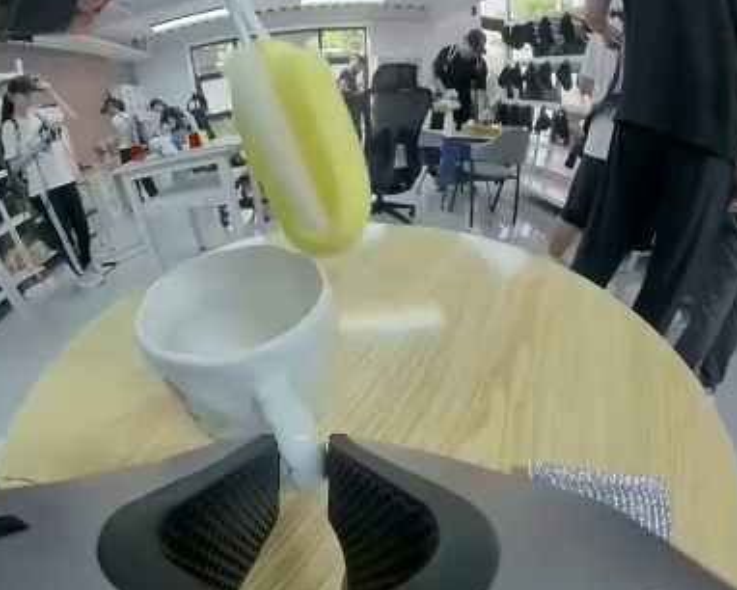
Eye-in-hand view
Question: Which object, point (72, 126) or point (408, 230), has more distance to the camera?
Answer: Point (72, 126).

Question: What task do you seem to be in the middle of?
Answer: I seem to be holding a mug by its handle so it can be cleaned with a sponge brush.

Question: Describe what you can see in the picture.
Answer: A gripper is at the handle of a white mug on a round wooden table, with a yellow and white sponge on a stick above it and several people, chairs and tables in the room behind.

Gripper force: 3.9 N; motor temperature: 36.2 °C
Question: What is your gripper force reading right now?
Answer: My gripper force reading is 3.9 N.

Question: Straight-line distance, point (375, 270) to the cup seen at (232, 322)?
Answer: Roughly 20.1 cm.

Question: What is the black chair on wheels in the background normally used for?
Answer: Sitting at a desk

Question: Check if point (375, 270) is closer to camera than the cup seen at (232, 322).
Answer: No.

